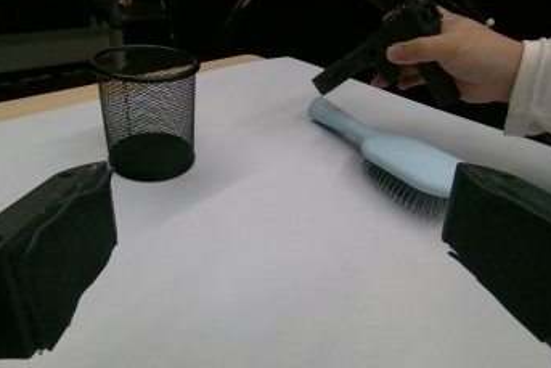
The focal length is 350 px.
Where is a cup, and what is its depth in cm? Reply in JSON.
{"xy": [151, 148], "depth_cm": 30.1}
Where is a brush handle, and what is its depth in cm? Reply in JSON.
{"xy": [326, 113], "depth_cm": 43.1}
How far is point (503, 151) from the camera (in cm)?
45.7
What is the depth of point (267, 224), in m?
0.29
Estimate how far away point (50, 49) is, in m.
1.51
